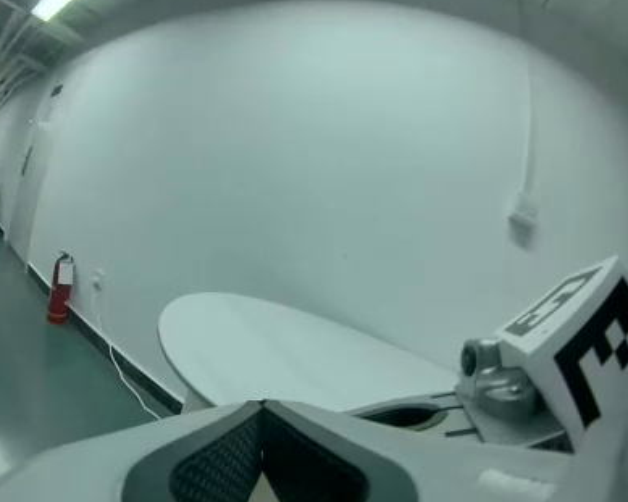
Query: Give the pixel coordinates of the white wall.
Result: (320, 165)
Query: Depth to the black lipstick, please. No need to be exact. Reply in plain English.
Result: I can't find the black lipstick in this picture.
